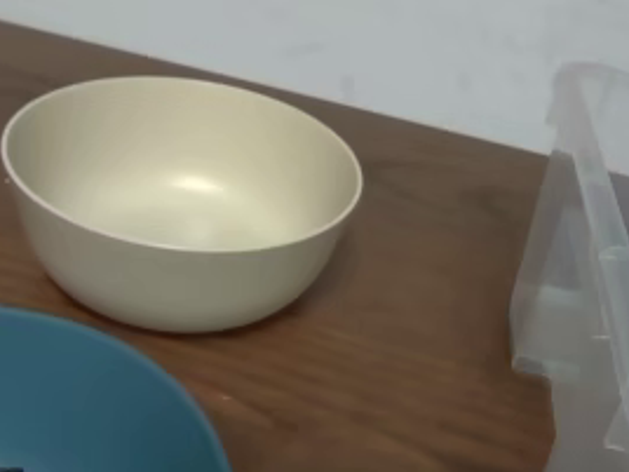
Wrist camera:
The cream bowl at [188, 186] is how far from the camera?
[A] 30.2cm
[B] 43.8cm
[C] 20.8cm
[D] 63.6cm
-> B
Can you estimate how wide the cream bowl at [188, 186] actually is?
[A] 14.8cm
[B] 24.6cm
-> A
